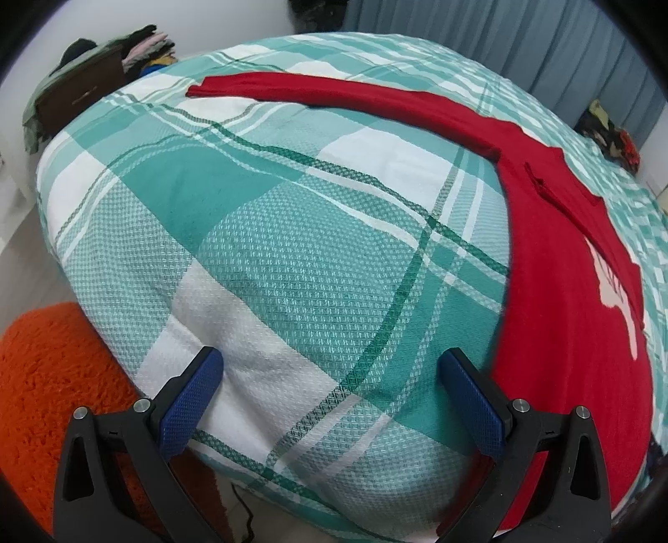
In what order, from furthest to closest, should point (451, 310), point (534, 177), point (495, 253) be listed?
point (534, 177), point (495, 253), point (451, 310)

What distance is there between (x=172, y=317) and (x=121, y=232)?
5.2 centimetres

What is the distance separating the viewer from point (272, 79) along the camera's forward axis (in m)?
0.220

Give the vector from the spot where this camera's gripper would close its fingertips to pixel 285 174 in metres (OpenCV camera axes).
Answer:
(-0.025, -0.092, 0.004)

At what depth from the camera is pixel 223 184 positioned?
11.8 cm

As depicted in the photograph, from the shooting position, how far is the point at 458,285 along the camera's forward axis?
11.1cm

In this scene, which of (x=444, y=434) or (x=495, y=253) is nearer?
(x=444, y=434)

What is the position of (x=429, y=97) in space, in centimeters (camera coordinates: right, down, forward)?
(12.3, -22.6, 24.9)

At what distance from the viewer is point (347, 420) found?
0.262ft

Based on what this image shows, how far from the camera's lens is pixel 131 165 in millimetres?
107

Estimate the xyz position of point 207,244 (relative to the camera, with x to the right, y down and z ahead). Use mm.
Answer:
(-51, -13, 97)

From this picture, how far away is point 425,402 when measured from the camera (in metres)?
0.085

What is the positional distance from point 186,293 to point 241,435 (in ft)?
0.197

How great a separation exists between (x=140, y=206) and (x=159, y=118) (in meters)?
0.138

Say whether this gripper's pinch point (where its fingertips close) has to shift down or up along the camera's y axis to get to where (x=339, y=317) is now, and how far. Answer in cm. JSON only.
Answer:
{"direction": "up", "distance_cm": 2.0}

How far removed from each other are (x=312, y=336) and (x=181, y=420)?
54mm

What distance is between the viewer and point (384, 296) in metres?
0.100

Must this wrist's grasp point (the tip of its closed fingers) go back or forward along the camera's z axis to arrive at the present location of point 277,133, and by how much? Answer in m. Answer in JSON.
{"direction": "forward", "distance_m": 0.035}

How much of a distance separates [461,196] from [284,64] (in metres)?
0.313

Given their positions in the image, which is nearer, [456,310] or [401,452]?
[401,452]

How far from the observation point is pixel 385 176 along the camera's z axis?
0.482 feet

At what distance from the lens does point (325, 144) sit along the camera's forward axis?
0.160 metres

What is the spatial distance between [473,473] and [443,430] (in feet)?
0.101

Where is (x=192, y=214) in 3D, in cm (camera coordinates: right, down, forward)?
(-6.3, -2.8, 10.3)

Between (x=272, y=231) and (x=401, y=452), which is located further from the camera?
(x=272, y=231)

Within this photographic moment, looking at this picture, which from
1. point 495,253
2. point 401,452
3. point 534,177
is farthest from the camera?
point 534,177

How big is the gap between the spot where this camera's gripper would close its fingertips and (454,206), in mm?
110
